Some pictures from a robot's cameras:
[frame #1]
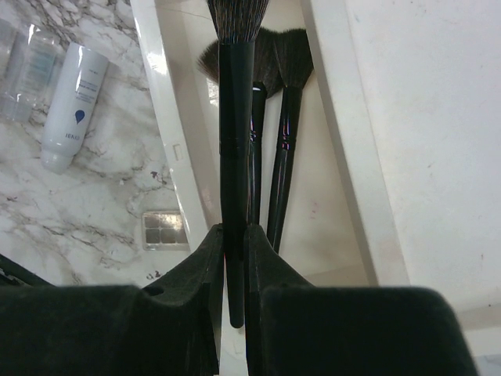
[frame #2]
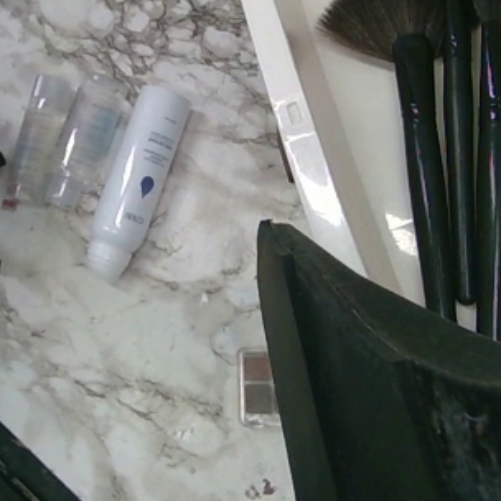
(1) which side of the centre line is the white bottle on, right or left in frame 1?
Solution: left
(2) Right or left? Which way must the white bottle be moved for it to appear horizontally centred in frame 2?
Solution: right
